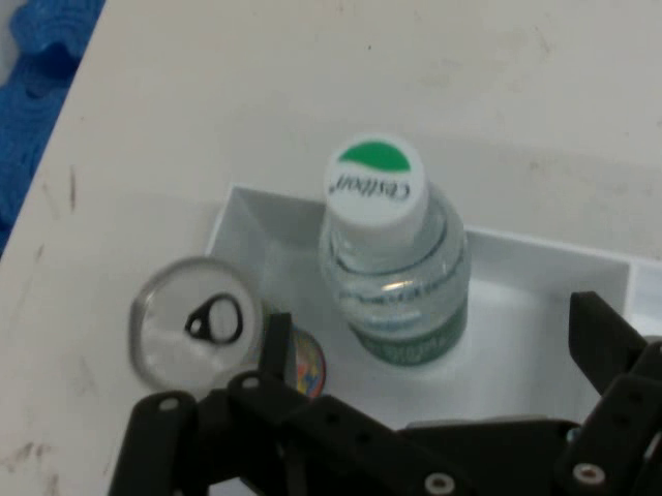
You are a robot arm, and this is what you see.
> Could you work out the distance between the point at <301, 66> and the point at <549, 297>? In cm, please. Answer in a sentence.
distance from the point at <301, 66> to the point at <549, 297> is roughly 23.0 centimetres
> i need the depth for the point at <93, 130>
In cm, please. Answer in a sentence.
The camera sees the point at <93, 130> at a depth of 45.3 centimetres.
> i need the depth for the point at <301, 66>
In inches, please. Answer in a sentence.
From the lens, the point at <301, 66> is about 17.3 inches away.
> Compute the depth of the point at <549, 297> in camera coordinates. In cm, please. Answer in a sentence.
Seen from the camera, the point at <549, 297> lies at a depth of 34.4 centimetres.
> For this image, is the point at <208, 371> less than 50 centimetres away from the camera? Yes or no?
Yes.
